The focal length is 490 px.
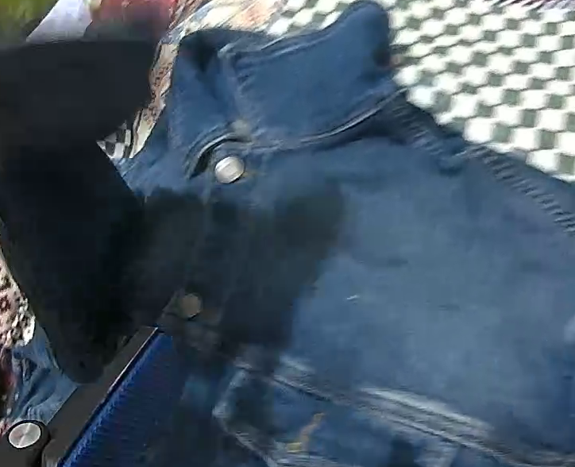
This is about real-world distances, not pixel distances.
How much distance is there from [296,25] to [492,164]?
0.20 metres

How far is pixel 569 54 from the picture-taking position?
0.27 meters

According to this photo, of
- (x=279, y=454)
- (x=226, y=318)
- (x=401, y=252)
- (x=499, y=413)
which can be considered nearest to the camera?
(x=499, y=413)

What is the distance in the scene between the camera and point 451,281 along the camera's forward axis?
24.9 centimetres

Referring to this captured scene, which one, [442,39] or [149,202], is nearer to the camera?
[442,39]

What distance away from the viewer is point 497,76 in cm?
29.4

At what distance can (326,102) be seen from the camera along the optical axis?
12.13 inches

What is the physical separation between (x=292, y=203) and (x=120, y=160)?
27.2 centimetres

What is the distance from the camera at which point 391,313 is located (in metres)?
0.26

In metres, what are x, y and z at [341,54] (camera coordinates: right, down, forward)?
(0.033, -0.116, 0.300)

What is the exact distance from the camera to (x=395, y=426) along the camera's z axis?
22.2 centimetres

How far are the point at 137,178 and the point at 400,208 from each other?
246mm

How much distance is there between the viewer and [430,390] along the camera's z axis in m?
0.23

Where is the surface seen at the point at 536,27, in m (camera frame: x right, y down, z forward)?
(0.177, -0.149, 0.298)

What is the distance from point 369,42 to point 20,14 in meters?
1.54

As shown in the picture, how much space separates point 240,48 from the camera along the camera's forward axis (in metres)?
0.35

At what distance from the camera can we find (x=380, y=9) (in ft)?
0.96

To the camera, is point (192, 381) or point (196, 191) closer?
point (192, 381)

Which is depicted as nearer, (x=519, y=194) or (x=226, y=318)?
(x=519, y=194)

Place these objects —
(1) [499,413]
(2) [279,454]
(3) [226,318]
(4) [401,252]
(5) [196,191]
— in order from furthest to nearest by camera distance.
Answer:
(5) [196,191] > (3) [226,318] > (4) [401,252] > (2) [279,454] > (1) [499,413]

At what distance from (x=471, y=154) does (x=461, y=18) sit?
135 millimetres

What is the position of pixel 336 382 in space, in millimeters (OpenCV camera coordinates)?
(24, 80, 252)

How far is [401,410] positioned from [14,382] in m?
0.44
